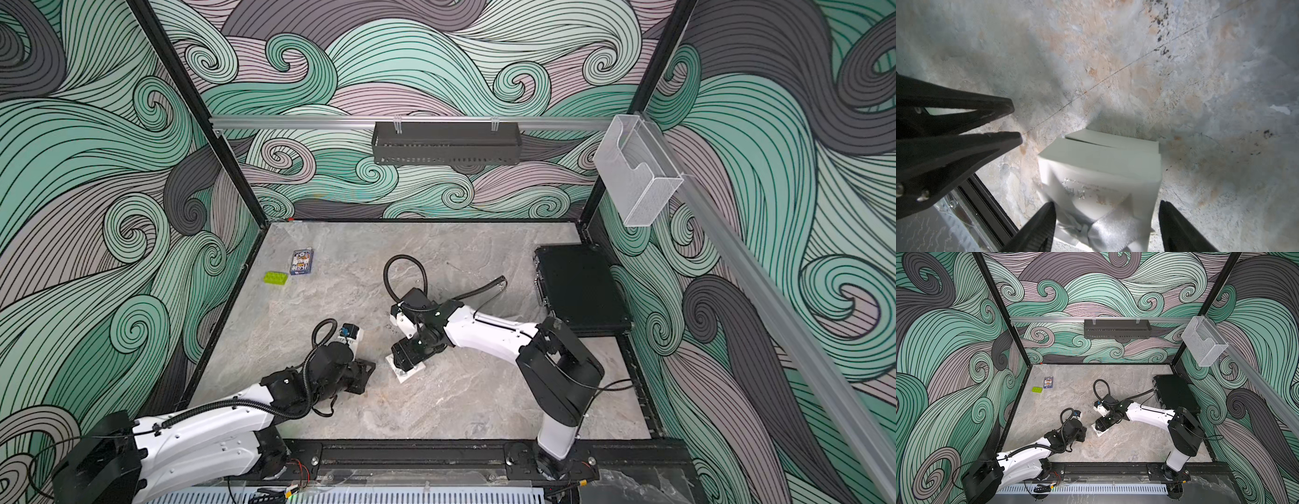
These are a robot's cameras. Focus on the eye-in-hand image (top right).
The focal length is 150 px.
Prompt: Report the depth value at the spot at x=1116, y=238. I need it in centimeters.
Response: 8.9 cm

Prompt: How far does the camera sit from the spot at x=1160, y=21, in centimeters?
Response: 11.4 cm

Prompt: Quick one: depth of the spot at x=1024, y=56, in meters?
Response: 0.165 m

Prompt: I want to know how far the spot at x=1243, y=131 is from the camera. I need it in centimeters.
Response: 10.3 cm

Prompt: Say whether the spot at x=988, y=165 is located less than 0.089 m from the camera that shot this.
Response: No

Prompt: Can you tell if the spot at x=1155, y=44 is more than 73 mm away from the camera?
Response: Yes

